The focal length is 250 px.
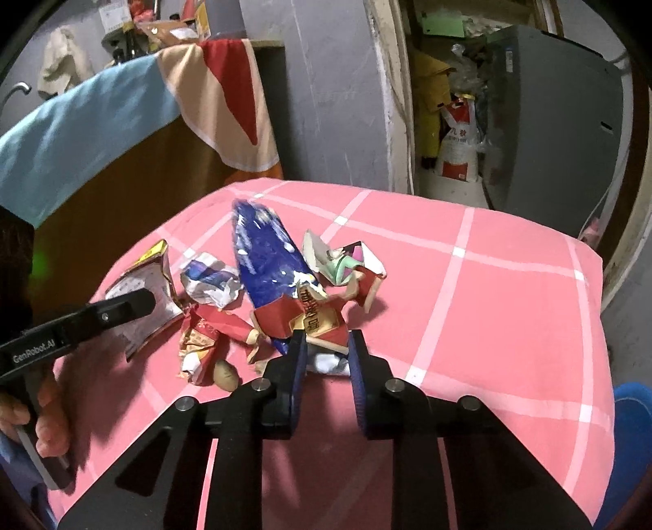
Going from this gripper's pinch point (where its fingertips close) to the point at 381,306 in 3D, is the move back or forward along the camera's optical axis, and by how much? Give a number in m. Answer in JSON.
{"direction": "forward", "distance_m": 0.026}

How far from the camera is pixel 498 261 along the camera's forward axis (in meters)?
0.15

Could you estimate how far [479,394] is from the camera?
98 millimetres

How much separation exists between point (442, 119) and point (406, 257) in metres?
1.35

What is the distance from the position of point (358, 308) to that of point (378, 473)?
99 millimetres

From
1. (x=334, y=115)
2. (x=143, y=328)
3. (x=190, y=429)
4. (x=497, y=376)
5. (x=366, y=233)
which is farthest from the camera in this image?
(x=334, y=115)

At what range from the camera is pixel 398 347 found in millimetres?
132

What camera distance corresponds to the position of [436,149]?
1.22 m

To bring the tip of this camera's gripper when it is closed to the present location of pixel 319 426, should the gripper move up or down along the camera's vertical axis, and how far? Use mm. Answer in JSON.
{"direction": "down", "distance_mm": 39}

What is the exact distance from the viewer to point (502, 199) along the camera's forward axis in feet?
2.54

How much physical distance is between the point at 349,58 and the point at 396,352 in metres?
0.54

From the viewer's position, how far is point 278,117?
0.53 metres

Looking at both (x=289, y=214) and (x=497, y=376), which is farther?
(x=289, y=214)

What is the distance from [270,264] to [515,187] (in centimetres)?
93.3

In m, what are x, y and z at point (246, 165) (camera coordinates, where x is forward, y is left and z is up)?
(0.421, 0.143, 0.197)

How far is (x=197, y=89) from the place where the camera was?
10.59 inches

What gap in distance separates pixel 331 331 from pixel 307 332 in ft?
0.04

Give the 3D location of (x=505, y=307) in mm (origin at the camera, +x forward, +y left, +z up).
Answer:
(127, -116, -23)

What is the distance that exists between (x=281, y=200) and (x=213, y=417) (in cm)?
22.5

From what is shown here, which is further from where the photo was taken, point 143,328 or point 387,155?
point 387,155

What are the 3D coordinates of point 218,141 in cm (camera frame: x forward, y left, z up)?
(34.0, 17.0, 21.1)

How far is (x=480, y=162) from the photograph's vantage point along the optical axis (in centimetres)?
111.5

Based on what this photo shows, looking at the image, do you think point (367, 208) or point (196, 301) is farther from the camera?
point (367, 208)

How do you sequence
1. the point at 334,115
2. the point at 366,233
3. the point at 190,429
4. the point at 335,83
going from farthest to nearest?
the point at 334,115 > the point at 335,83 > the point at 366,233 > the point at 190,429

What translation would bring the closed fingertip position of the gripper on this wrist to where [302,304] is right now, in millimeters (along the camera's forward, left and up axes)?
(3, 12, 19)

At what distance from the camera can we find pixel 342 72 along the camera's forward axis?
401 mm

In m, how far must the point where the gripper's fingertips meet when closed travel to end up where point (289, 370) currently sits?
0.04
